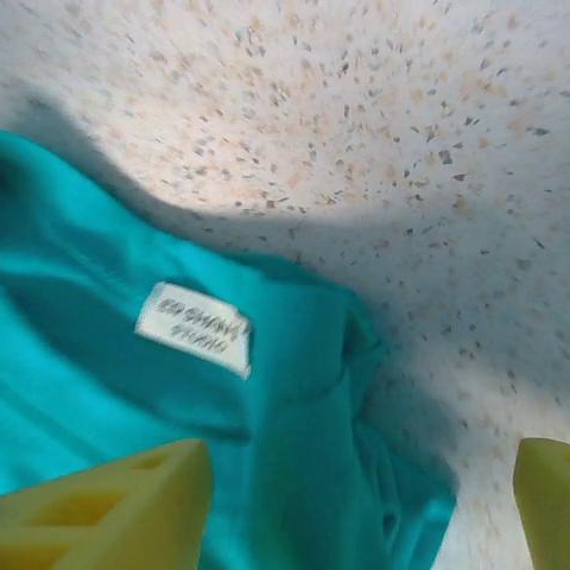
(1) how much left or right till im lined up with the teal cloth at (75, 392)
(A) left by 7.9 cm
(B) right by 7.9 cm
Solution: (A)
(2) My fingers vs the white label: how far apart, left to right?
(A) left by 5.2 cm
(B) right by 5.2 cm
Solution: (A)
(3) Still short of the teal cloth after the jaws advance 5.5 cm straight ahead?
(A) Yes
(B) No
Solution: (B)
